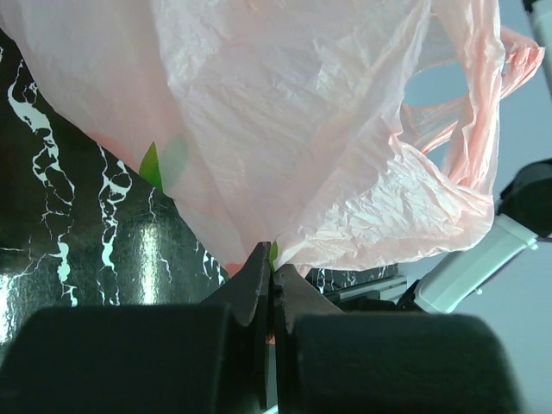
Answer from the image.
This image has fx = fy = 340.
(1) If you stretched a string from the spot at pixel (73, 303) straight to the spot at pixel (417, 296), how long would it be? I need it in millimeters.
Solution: 463
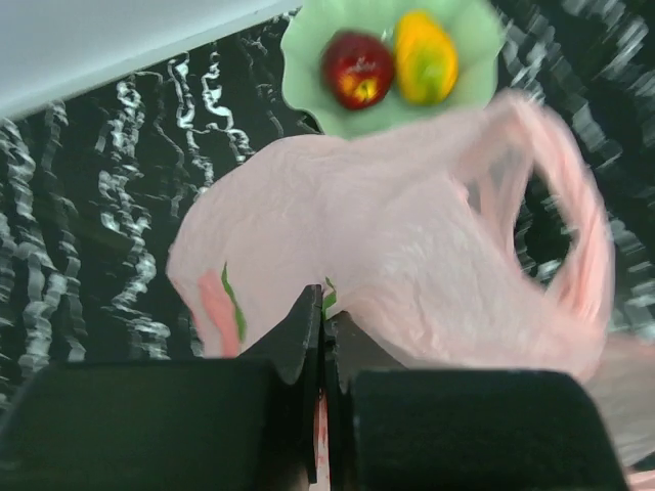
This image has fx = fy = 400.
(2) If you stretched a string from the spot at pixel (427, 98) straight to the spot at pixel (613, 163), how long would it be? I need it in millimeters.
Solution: 206
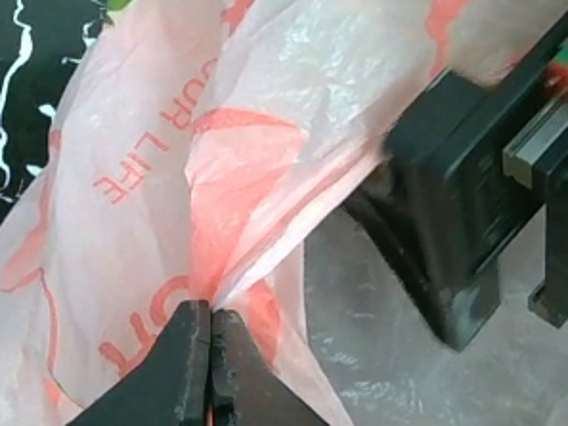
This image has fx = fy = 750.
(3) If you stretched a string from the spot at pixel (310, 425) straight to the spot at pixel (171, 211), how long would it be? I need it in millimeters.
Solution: 86
